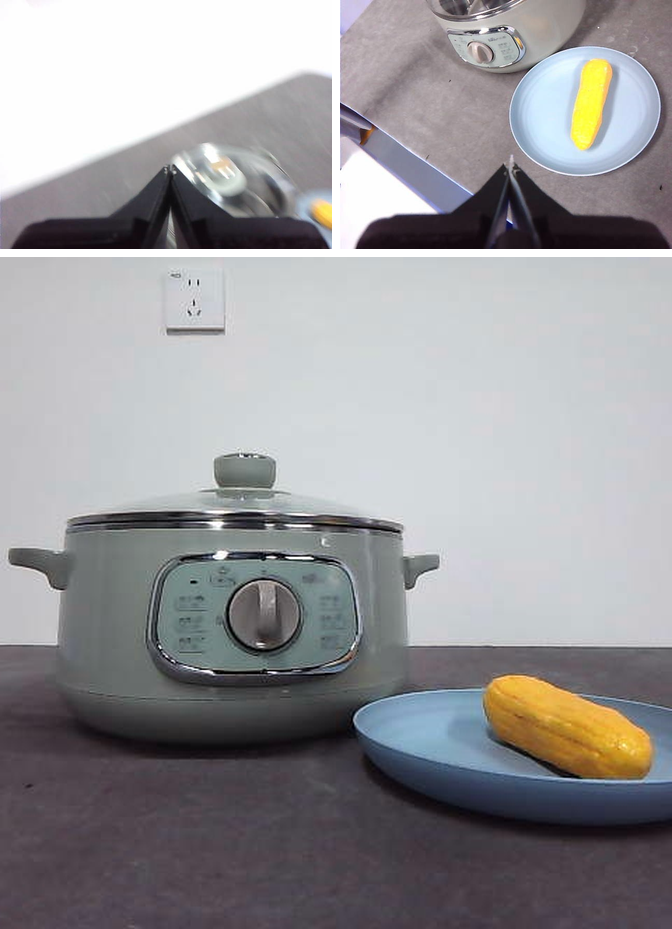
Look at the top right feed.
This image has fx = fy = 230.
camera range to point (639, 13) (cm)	38.5
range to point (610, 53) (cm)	34.8
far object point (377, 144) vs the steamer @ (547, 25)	point (377, 144)
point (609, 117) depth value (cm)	32.6
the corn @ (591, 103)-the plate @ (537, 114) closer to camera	corn
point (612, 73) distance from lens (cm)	32.9
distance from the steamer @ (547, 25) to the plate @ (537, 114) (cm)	12.8
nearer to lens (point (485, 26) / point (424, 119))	point (485, 26)
